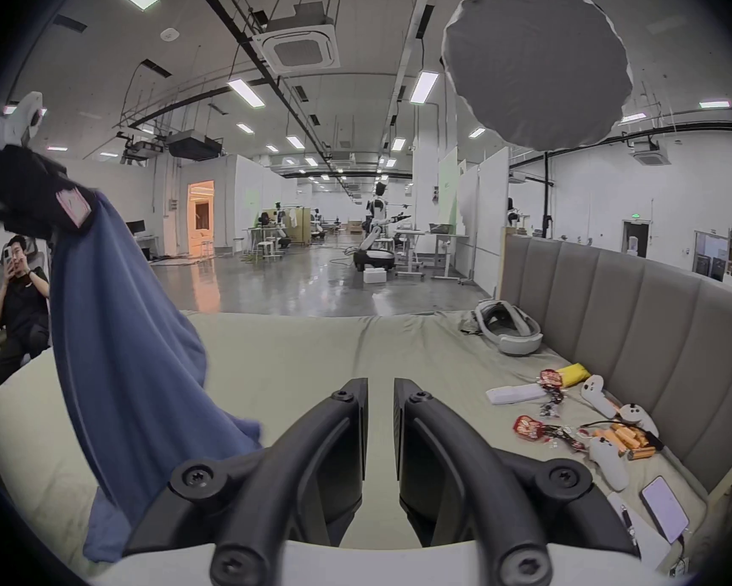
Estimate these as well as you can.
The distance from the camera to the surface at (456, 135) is five hundred eight centimetres.
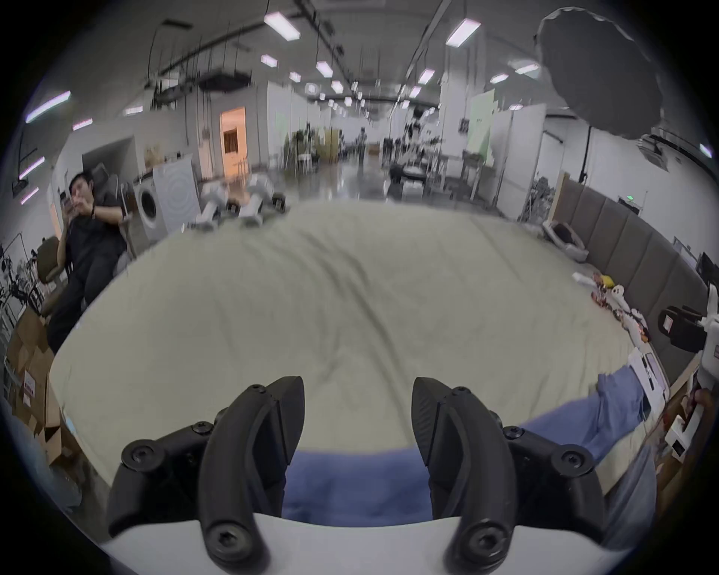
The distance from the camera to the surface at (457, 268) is fifty-two centimetres.
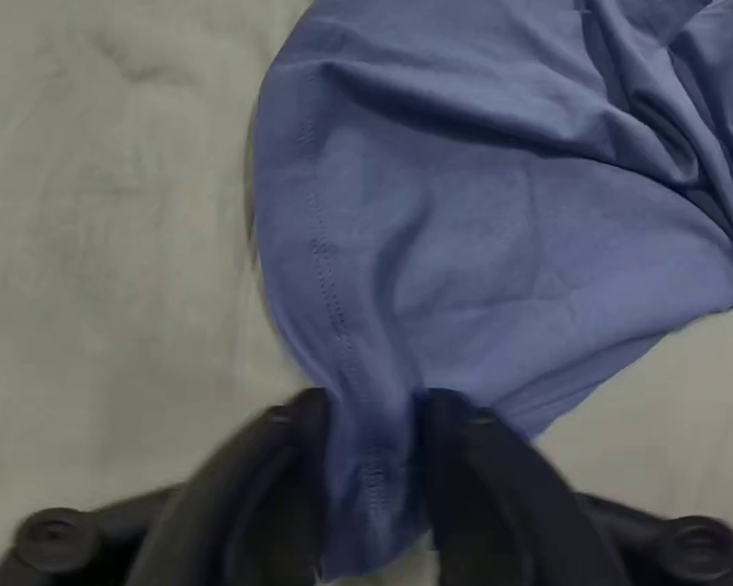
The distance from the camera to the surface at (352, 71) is twelve centimetres.
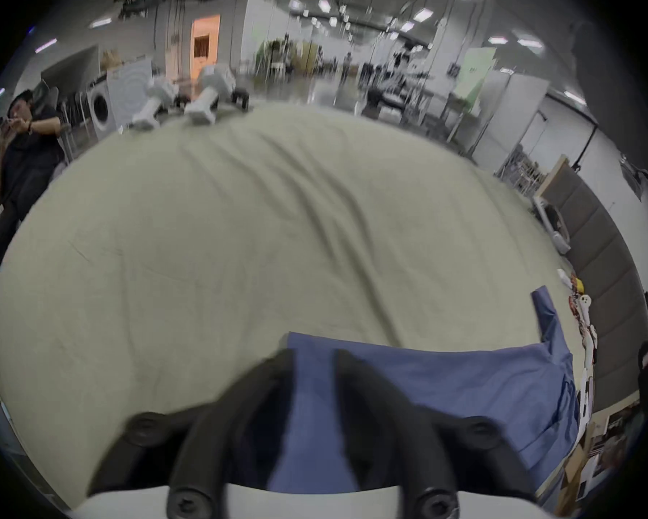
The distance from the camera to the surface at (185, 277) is seventeen centimetres.
